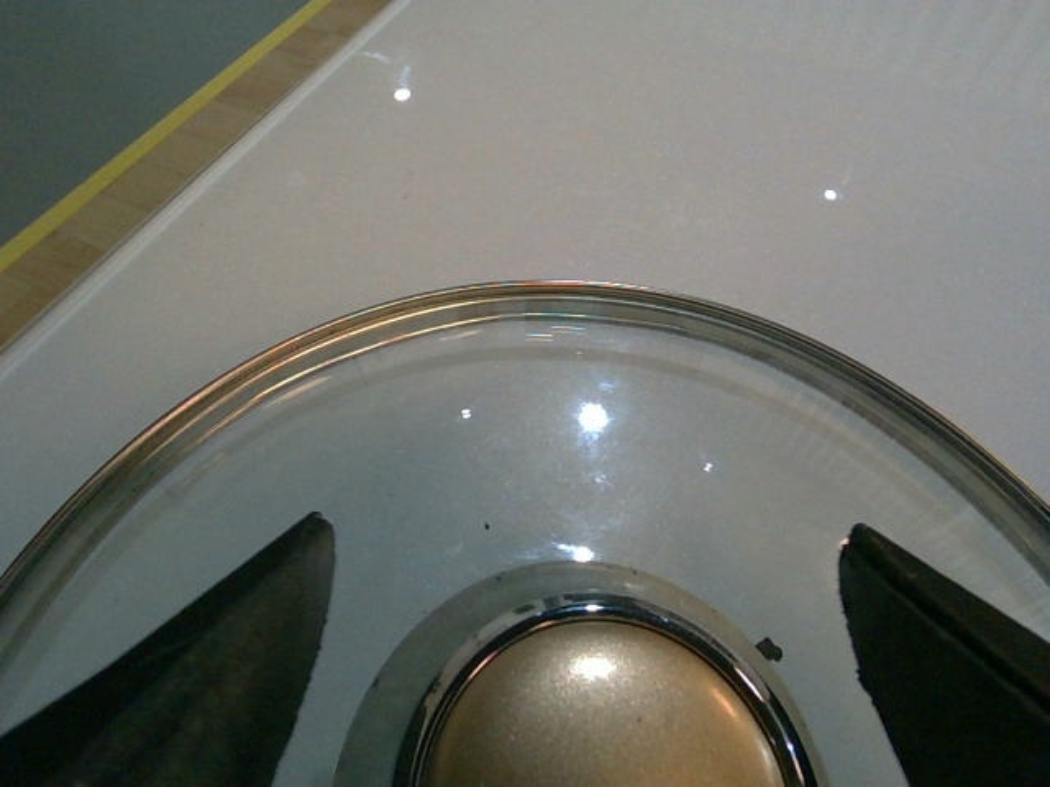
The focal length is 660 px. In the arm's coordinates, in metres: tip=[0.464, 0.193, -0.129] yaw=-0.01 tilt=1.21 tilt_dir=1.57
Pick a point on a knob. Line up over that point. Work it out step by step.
Knob: at (609, 722)
Where the gripper would land: (559, 653)
Gap right in the picture ≈ 0.002 m
Gap up in the picture ≈ -0.027 m
Picture right, in the arm's axes = (cos(yaw), sin(yaw)) = (cos(-0.01), sin(-0.01)) = (1.000, -0.010)
Picture up, in the arm's axes = (-sin(yaw), cos(yaw)) = (0.010, 1.000)
Move = gap right * picture right + gap up * picture up = 0.002 * (1.000, -0.010) + (-0.027) * (0.010, 1.000) = (0.002, -0.027) m
New position = tip + move = (0.464, 0.193) + (0.002, -0.027) = (0.466, 0.166) m
Distance to move = sqrt(0.002^2 + (-0.027)^2) = 0.027 m
Lined up to begin with (within 0.02 m)? 0.027 >= 0.02, so no
